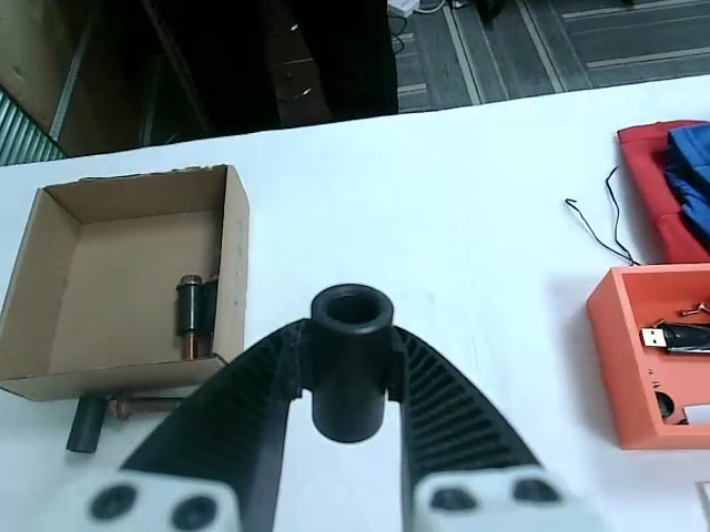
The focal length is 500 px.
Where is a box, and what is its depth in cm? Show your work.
Location: (109, 244)
Edges: (112, 178), (133, 389)
Span in pixels = sqrt((133 - 112)^2 + (389 - 178)^2) = 212 px
Actual span: about 16.2 cm
Depth = focal length * actual span / span in pixels = 500 * 16.2 / 212 = 38.2 cm
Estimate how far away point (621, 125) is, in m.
0.420
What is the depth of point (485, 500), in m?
0.077
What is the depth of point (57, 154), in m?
1.166
